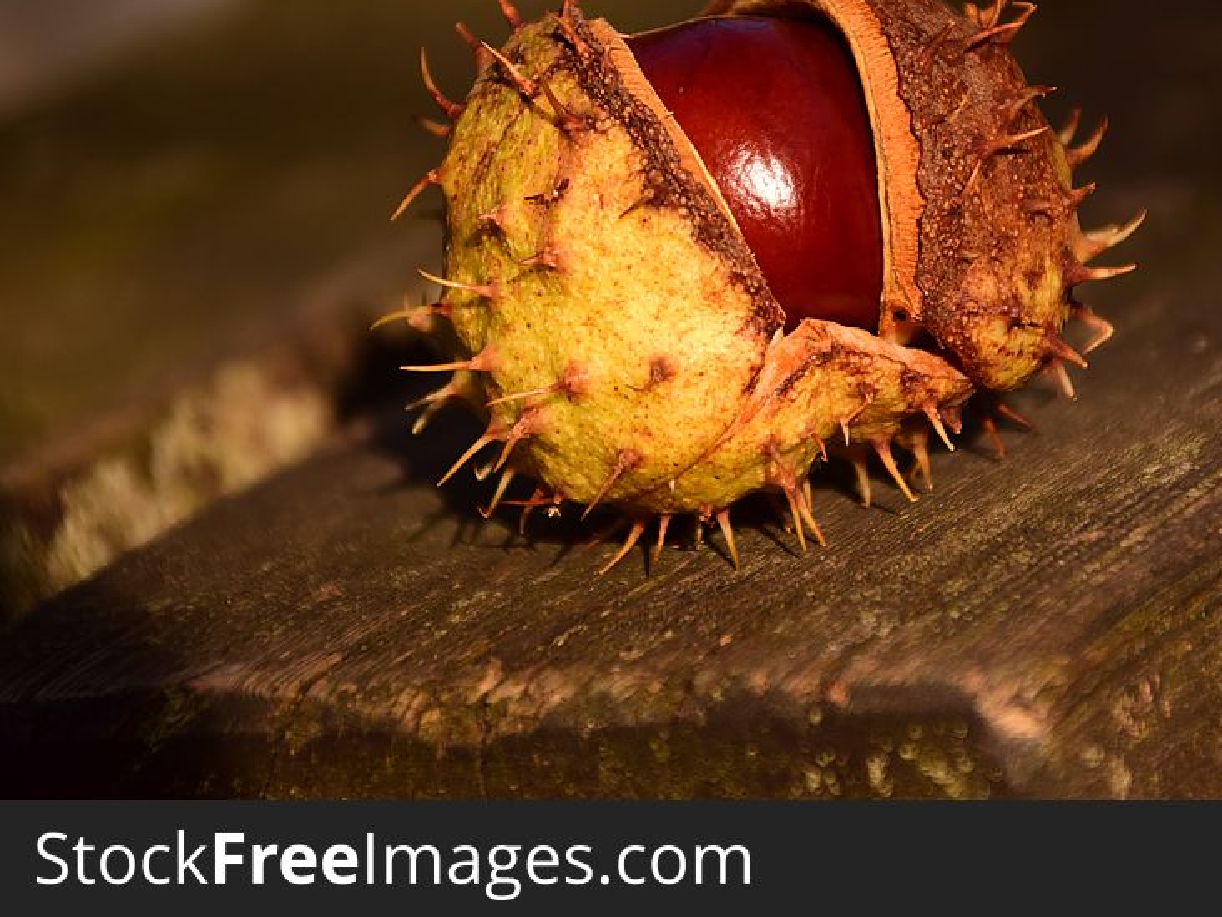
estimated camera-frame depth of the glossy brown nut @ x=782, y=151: 23.4 cm.
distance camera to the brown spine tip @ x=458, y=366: 23.5 cm.
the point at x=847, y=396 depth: 23.5 cm.
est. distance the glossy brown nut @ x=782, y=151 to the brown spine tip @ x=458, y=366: 3.4 cm.
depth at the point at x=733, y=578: 23.6 cm.
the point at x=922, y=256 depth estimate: 23.5 cm.
